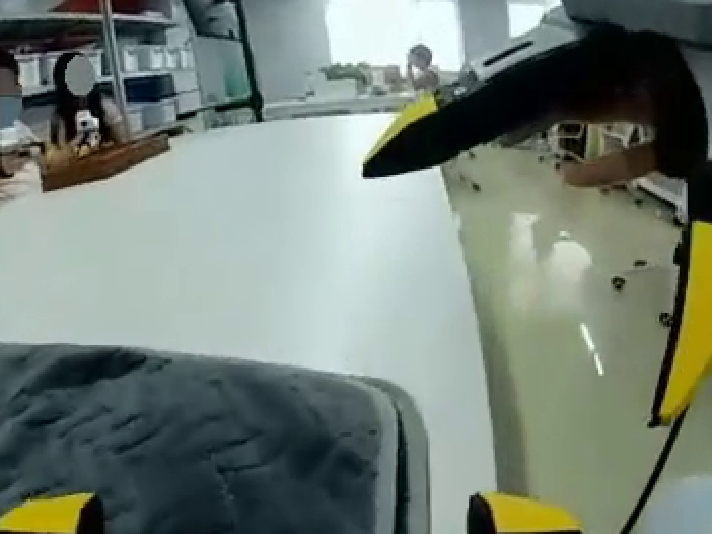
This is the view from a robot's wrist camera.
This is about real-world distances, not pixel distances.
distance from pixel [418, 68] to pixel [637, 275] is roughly 300 cm
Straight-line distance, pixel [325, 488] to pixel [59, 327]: 24 cm.
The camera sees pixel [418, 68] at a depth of 406 cm.
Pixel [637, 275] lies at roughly 205 cm from the camera.
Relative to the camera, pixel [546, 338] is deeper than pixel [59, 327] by 132 cm.
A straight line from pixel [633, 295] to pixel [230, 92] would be 219 cm long.
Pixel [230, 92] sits 179 cm from the camera.
